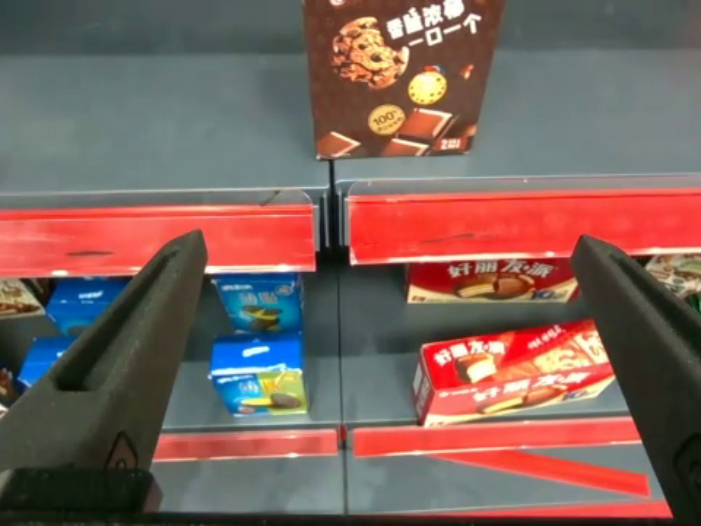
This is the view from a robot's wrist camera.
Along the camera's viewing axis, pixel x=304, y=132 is 11.9 inches out.
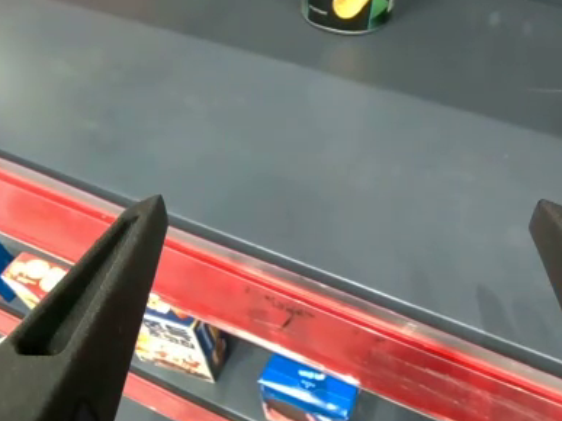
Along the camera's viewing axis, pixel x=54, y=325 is 3.4 inches out.
